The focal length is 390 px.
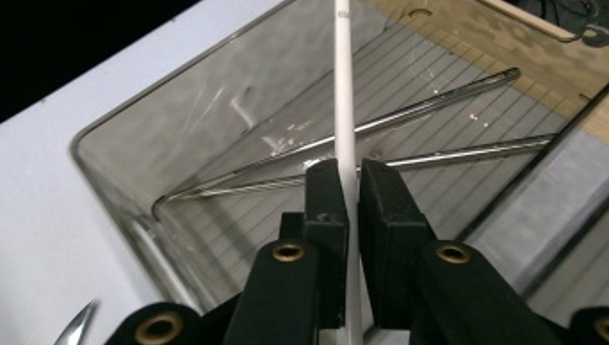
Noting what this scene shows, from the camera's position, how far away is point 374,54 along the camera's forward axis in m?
0.28

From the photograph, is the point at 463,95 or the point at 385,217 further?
the point at 463,95

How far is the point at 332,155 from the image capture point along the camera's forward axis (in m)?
0.25

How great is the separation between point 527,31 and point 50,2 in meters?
0.39

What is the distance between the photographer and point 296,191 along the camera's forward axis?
23.8 centimetres

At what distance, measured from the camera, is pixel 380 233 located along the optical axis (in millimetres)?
74

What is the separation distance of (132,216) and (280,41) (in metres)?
0.13

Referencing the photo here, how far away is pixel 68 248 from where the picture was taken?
9.60 inches

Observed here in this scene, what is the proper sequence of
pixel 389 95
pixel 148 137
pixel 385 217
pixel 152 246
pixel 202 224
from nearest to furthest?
1. pixel 385 217
2. pixel 152 246
3. pixel 148 137
4. pixel 202 224
5. pixel 389 95

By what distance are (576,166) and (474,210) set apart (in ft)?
0.22

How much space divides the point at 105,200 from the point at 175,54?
0.623 feet

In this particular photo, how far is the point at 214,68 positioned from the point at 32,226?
0.538ft

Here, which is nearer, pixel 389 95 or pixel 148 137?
pixel 148 137

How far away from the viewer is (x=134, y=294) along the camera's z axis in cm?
22.3

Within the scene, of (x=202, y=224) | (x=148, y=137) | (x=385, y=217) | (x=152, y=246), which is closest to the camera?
(x=385, y=217)

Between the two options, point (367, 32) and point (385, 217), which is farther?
point (367, 32)

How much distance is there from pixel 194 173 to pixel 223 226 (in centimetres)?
4.5

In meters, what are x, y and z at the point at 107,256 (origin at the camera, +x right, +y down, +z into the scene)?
(-0.119, 0.051, 0.237)

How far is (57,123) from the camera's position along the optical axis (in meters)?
0.30

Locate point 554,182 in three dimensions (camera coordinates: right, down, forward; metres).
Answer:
(0.143, 0.006, 0.218)

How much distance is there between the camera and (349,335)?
85mm

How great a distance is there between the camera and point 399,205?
7.7cm

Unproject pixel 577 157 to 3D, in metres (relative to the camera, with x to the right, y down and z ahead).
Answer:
(0.160, -0.009, 0.223)
